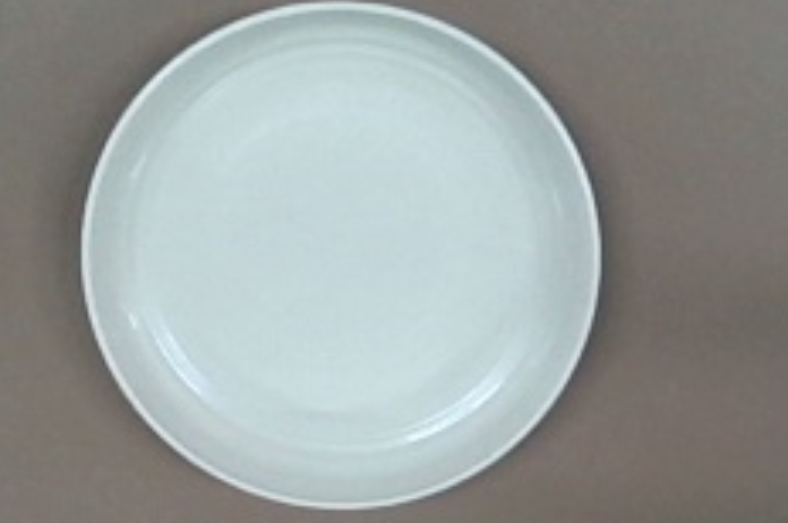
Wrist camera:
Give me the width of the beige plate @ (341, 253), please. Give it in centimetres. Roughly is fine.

Somewhere near 20 cm.

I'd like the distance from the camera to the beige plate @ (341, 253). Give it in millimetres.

Approximately 524 mm.

